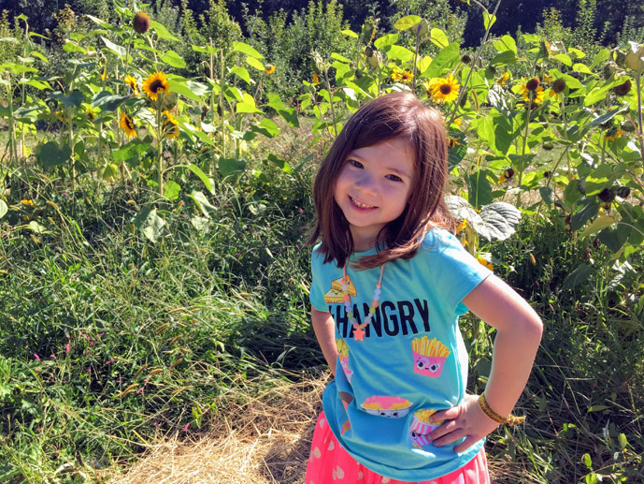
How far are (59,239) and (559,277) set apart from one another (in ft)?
7.11

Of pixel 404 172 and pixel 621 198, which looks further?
pixel 621 198

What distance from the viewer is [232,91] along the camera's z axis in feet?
10.2

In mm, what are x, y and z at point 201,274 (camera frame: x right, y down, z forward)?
(-513, 139, 2647)

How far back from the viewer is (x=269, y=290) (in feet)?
8.81

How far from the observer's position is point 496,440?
1899 millimetres

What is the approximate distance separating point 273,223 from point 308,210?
0.19 m

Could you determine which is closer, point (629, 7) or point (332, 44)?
point (332, 44)

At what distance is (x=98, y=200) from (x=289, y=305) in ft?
3.80

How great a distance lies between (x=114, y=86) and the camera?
3432 millimetres

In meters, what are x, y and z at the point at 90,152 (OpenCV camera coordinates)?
(-1.42, -0.55, 3.80)

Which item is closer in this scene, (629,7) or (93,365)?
(93,365)

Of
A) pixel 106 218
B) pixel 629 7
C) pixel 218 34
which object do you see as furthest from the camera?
pixel 629 7

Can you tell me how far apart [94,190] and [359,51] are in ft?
4.88

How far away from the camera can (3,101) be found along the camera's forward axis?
3653 millimetres

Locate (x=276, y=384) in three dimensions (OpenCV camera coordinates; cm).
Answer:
(-17, 51, 224)

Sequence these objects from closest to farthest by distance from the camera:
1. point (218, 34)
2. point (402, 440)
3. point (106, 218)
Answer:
point (402, 440)
point (106, 218)
point (218, 34)

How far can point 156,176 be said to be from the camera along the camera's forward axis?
3.06 meters

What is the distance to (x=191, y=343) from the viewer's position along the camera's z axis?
2.26 meters

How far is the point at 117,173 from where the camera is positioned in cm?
315

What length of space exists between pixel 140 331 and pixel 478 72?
158 centimetres

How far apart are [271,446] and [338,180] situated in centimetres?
123

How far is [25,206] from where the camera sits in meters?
3.01
